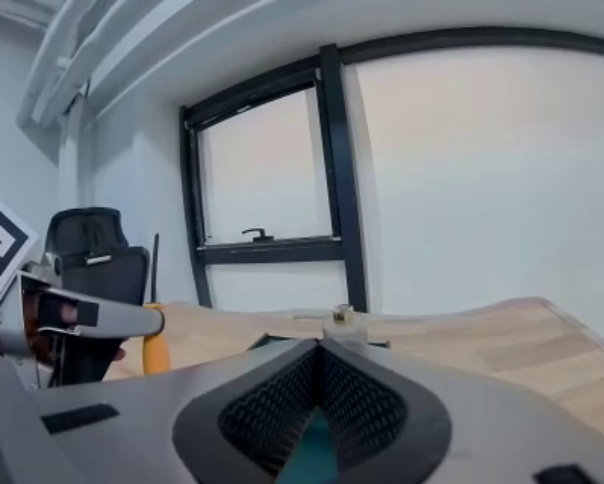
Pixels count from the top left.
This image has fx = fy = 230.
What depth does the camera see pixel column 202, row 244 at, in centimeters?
122.1 cm

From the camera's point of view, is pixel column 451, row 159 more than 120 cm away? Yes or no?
no

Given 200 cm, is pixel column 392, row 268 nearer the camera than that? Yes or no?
yes

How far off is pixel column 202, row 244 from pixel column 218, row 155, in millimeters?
489 mm

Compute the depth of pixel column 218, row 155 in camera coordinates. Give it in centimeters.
113.9 cm

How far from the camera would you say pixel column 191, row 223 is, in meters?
1.193 m

